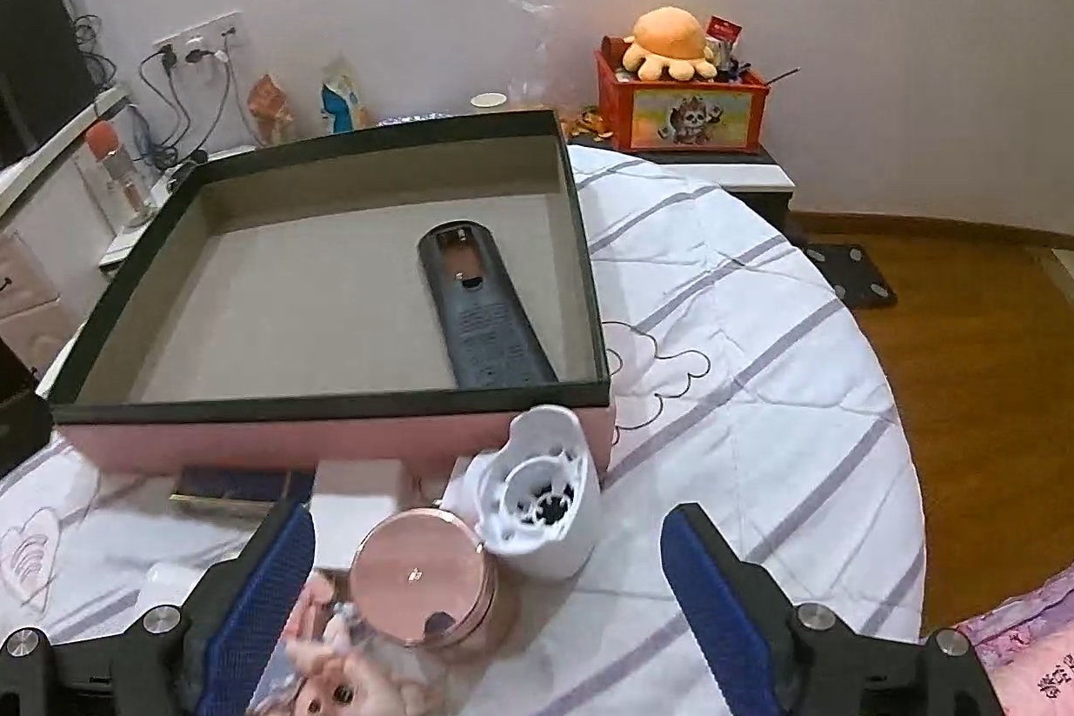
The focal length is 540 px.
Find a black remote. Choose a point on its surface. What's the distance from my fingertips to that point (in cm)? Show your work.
Where the fingertips would meet: at (489, 519), depth ≈ 12.9 cm
Black remote: at (492, 345), depth ≈ 25.5 cm
Ahead = object depth - fingertip depth = 25.5 - 12.9 = 12.6 cm
Right of the fingertips ≈ 0.2 cm
Down from the fingertips ≈ -4.9 cm
Distance = √(ahead² + right² + down²) = √(12.6² + 0.2² + (-4.9)²) = 13.5 cm
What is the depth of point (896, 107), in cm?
101.6
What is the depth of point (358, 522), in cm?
20.2
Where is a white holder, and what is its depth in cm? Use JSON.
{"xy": [536, 495], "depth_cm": 19.3}
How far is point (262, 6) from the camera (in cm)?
90.0
